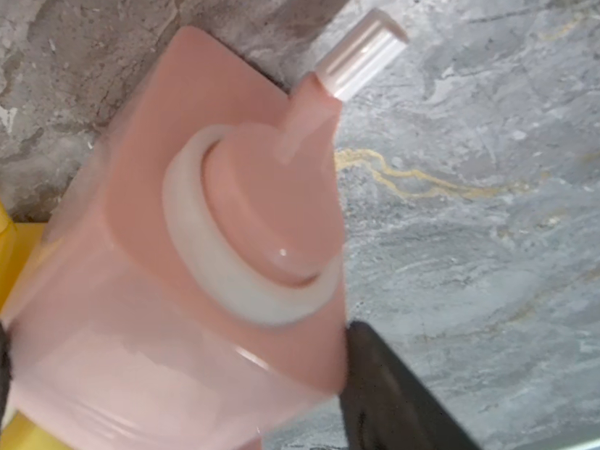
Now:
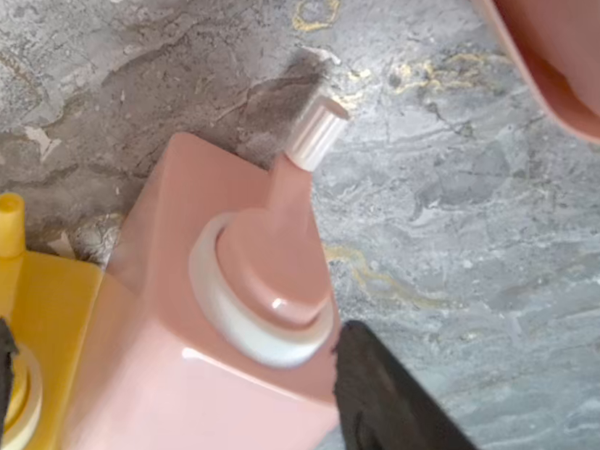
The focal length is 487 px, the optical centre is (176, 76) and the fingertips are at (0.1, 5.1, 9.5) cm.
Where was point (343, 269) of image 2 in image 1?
[361, 174]
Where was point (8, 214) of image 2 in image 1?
out of view
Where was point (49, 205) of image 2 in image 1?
[35, 175]
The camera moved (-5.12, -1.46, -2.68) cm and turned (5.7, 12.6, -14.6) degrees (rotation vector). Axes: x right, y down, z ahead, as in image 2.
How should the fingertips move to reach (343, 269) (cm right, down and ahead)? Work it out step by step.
Match in image 1: (361, 174)
Lens distortion: small
With the camera's turn undone = (361, 174) rotated by (-5.7, -12.6, 14.6) degrees = (215, 249)
Disparity in x = 215 - 343 = -128 px
Pixels from centre = 215 - 176 = 39 px
Depth = (focal length * move right - pixels from centre * move ahead) / disparity = (487 * (-5.12) - 39 * (-2.68)) / (-128) = (-2493.44 - (-104.52)) / (-128) = -2388.92 / (-128) = 18.7 cm
Right of the camera ≈ 6.4 cm
Down from the camera ≈ 6.9 cm
Offset = (right, down, depth) - fingertips = (6.4, 6.9, 18.7) - (0.1, 5.1, 9.5) = (6.3, 1.8, 9.2) cm
Between the fingers? no
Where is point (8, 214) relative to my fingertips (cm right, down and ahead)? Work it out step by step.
Match in image 1: out of view, so can't triangulate
Estimated depth ≈ 16.4 cm
Right of the camera ≈ -5.7 cm
Down from the camera ≈ 4.4 cm
Offset = (right, down, depth) - fingertips = (-5.7, 4.4, 16.4) - (0.1, 5.1, 9.5) = (-5.8, -0.7, 6.9) cm
Between the fingers? no
